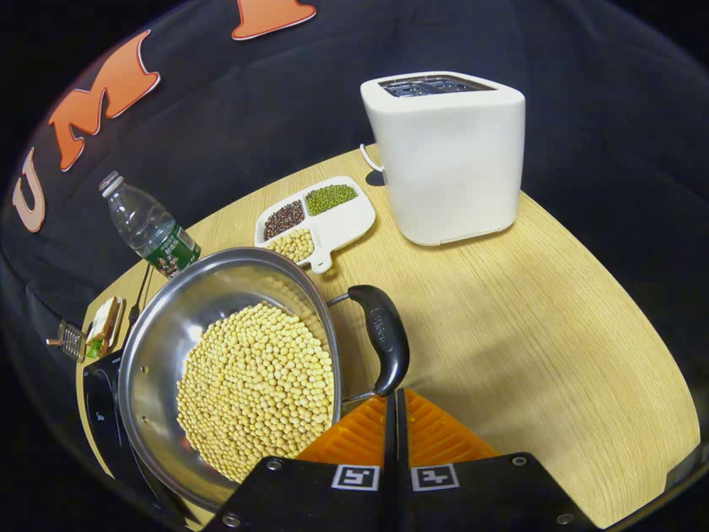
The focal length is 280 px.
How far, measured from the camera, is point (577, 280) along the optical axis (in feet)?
0.58

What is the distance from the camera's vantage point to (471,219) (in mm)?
216

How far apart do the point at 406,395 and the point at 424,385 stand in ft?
0.21

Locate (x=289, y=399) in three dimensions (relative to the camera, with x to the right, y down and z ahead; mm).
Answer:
(-56, 119, 189)

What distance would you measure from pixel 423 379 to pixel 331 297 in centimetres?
12.5

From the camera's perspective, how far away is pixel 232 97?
0.40 m

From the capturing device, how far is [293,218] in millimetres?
363

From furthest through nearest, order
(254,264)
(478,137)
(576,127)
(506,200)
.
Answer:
(576,127) → (254,264) → (506,200) → (478,137)

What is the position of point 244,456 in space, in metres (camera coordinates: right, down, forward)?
(-0.103, 0.179, 0.161)

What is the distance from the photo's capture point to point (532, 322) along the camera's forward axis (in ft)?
0.57

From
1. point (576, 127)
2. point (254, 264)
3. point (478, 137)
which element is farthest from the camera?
point (576, 127)

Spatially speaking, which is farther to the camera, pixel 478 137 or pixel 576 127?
pixel 576 127

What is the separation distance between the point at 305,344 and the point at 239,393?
0.291 ft

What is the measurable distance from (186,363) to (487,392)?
1.006 ft

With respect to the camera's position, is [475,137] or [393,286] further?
[393,286]

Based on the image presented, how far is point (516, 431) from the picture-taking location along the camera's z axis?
0.408 feet

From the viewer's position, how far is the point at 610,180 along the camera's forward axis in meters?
0.35

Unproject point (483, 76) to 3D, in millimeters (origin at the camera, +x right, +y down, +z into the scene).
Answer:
(251, -470, 394)

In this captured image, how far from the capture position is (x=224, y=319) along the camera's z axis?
0.899ft

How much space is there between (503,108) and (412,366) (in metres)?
0.23

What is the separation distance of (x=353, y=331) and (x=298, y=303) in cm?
5.5

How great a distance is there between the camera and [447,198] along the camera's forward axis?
20.3cm

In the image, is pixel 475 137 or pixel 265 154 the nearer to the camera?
pixel 475 137
